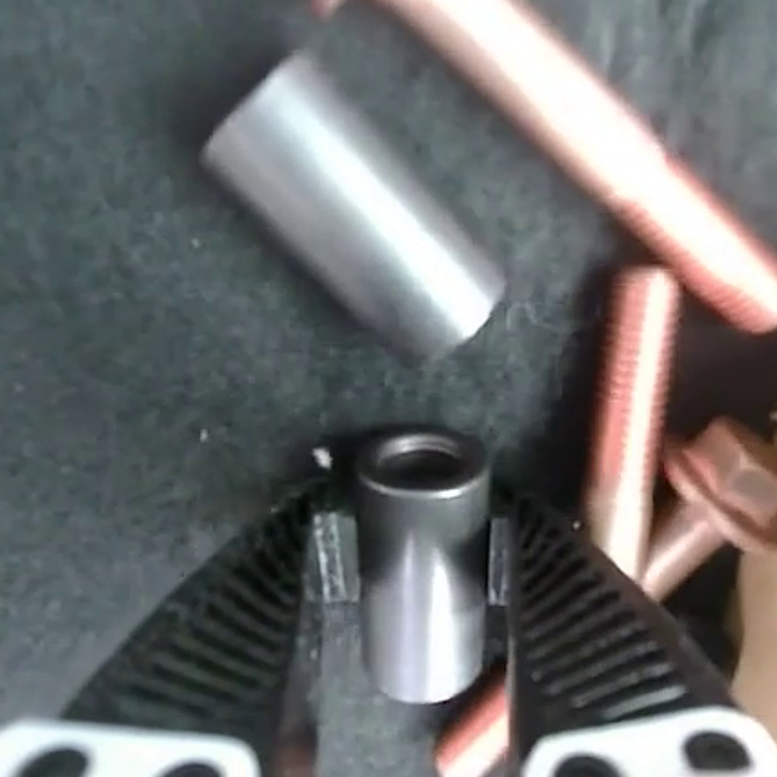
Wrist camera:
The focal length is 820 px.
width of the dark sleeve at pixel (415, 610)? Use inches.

0.7 in

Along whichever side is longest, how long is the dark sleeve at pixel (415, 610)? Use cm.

4.0 cm

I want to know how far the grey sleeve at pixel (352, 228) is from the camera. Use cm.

10.3 cm

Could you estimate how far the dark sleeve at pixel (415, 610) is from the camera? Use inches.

4.6 in

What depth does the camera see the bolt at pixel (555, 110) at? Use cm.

10.9 cm

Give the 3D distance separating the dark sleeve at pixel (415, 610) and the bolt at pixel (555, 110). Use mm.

71 mm

